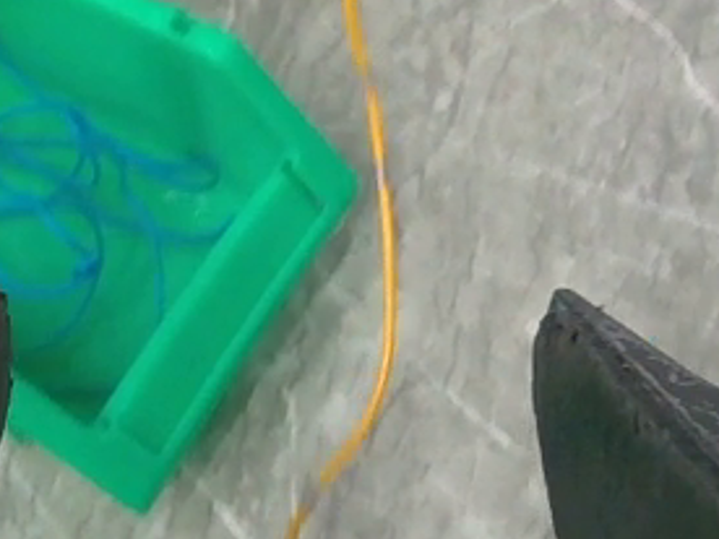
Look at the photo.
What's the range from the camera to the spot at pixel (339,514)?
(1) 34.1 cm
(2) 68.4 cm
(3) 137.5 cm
(1)
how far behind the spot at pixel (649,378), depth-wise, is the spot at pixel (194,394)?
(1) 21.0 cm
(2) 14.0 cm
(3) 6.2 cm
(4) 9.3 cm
(1)
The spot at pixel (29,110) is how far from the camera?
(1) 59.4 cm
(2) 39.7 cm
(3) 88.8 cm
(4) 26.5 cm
(2)
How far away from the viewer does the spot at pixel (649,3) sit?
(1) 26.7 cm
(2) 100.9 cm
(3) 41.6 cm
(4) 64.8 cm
(3)
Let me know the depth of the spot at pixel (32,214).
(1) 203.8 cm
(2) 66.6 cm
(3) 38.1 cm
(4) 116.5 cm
(3)
